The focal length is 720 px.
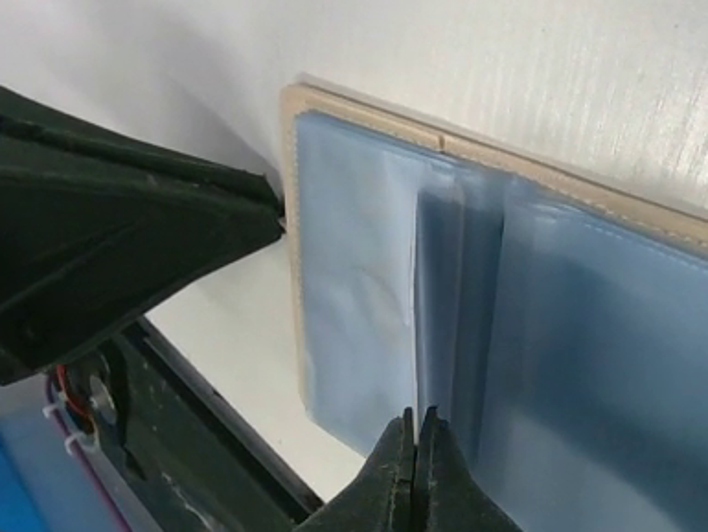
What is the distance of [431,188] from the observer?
0.517ft

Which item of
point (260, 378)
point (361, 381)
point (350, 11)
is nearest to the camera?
point (350, 11)

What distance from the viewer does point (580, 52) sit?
0.129 meters

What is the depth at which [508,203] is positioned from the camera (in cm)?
14.5

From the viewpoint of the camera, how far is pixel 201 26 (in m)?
0.231

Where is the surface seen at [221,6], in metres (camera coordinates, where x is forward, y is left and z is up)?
(0.219, 0.037, 0.073)

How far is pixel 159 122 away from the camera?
273 mm

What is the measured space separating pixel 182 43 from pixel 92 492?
40.4cm

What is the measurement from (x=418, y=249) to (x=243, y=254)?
73mm

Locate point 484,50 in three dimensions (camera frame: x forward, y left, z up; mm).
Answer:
(147, -26, 43)

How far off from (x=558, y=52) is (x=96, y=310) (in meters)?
0.144

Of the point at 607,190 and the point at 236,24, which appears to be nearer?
the point at 607,190

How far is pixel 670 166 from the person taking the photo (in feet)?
0.395

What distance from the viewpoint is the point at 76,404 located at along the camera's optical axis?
45.5cm

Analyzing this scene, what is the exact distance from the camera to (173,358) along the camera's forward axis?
13.79 inches

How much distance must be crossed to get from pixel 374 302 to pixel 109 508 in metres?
0.390

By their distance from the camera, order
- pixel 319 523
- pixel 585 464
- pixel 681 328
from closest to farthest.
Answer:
1. pixel 319 523
2. pixel 681 328
3. pixel 585 464

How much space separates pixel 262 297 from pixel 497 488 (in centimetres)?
11.4

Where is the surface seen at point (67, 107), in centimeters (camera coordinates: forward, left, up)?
(34.3, 12.4, 6.8)

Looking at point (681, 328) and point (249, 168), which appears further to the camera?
point (249, 168)

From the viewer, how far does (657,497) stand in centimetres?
13.3

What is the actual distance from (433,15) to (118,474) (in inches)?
15.85

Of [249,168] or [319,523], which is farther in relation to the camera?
[249,168]
